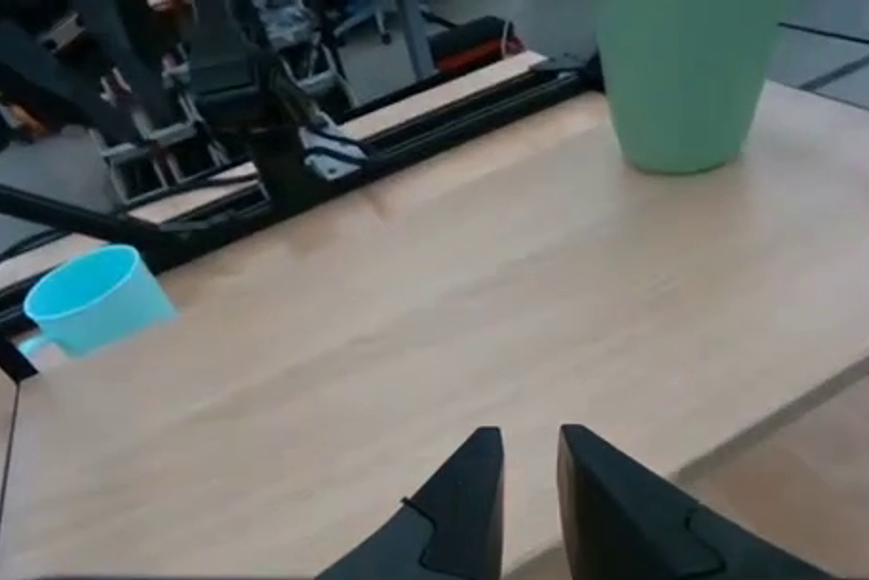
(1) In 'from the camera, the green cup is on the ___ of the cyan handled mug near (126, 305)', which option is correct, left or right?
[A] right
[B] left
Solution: A
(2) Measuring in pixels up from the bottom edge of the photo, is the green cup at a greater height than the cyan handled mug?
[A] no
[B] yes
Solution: B
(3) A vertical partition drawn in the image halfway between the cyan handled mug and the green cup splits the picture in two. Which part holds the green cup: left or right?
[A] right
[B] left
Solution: A
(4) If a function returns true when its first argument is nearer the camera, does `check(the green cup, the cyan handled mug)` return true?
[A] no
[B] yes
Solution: B
